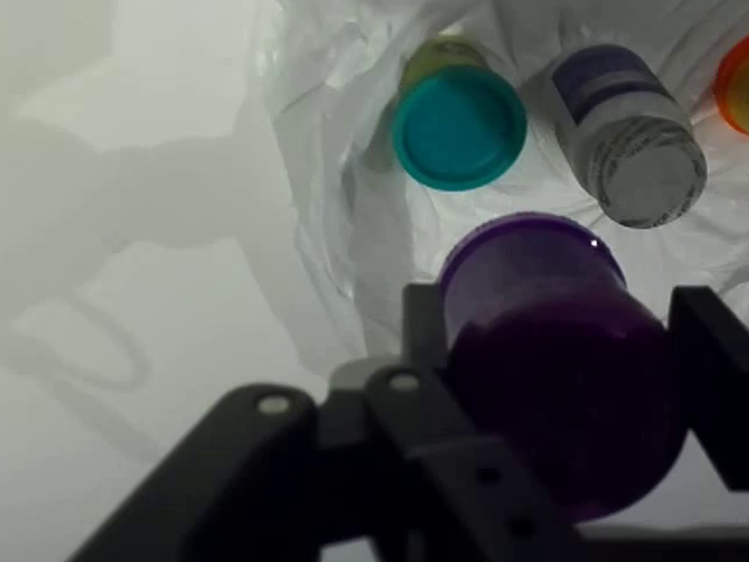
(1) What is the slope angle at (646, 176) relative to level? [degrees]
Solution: 4°
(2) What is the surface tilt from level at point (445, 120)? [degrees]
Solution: 2°
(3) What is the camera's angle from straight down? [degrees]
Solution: 38°
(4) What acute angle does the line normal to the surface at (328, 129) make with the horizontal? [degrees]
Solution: 15°
